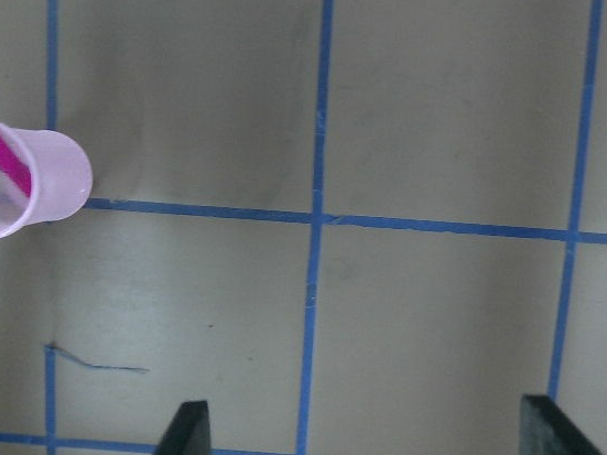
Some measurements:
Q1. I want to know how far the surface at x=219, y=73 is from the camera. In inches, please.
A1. 18.2 in

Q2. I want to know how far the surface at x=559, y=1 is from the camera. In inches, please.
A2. 17.3 in

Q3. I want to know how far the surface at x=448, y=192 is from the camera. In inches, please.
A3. 18.3 in

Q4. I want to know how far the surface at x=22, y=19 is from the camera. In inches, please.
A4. 18.3 in

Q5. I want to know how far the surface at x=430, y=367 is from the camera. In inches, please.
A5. 19.2 in

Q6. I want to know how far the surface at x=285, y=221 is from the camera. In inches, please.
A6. 18.8 in

